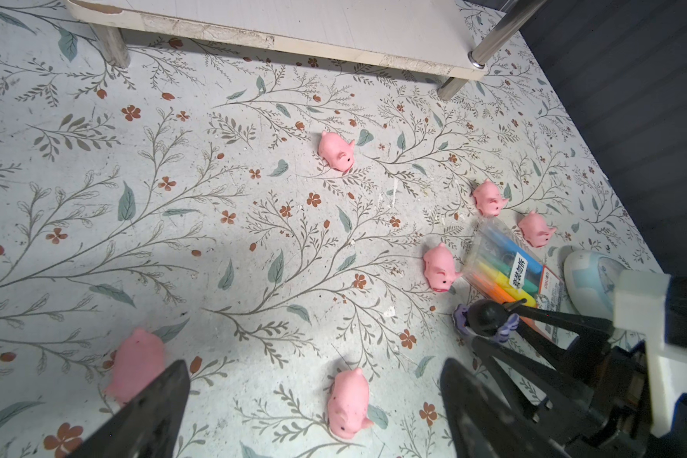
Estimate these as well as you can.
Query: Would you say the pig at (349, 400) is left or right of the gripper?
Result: right
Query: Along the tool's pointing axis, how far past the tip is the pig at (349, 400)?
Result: 6.7 centimetres
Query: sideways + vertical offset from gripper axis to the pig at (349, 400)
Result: 2.9 centimetres right and 12.4 centimetres down
